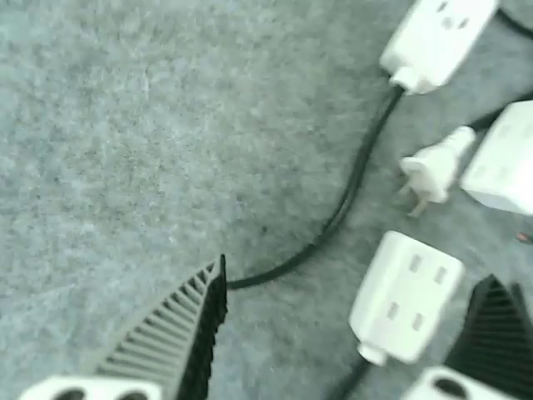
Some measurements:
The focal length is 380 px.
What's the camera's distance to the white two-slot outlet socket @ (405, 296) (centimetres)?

roughly 15.6 cm

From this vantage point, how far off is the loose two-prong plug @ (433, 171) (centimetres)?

roughly 16.7 cm

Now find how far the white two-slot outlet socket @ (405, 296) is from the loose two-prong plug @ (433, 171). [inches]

roughly 2.2 in

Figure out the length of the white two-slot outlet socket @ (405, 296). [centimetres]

roughly 5.6 cm

